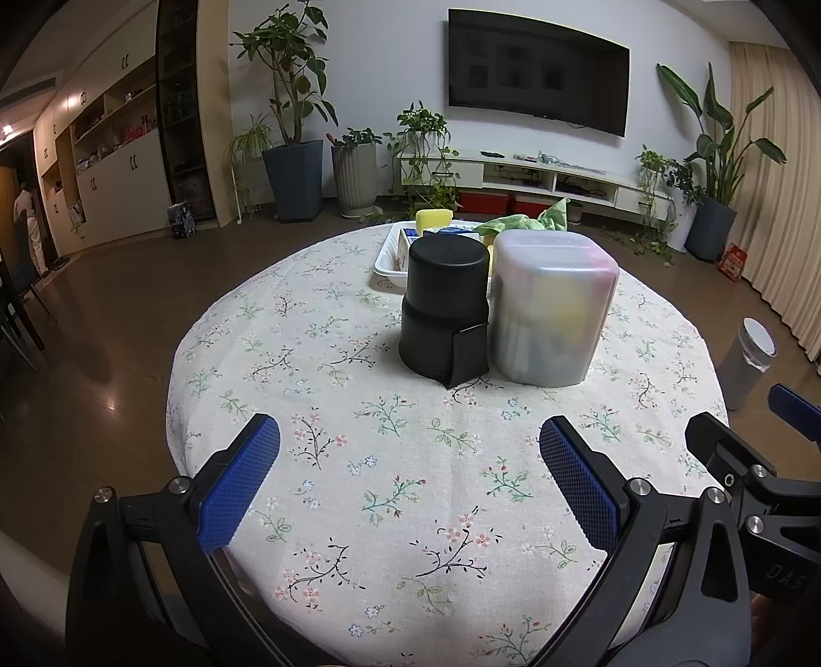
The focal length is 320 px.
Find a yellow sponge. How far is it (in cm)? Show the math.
Location: (434, 219)
Edges: (415, 223), (451, 221)
Apparent size = sqrt((451 - 415)**2 + (223 - 221)**2) = 36 px
Real size ~ 5.6 cm
Distance from the camera = focal length * real size / apparent size = 320 * 5.6 / 36 = 49.8 cm
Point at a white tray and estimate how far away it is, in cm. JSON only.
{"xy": [388, 259], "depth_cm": 43.7}
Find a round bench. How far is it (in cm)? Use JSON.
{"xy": [359, 493], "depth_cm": 20.3}
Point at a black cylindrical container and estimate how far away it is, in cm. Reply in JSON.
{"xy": [444, 303], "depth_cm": 25.3}
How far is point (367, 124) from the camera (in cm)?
182.6
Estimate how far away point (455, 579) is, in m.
0.15
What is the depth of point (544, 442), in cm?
9.9
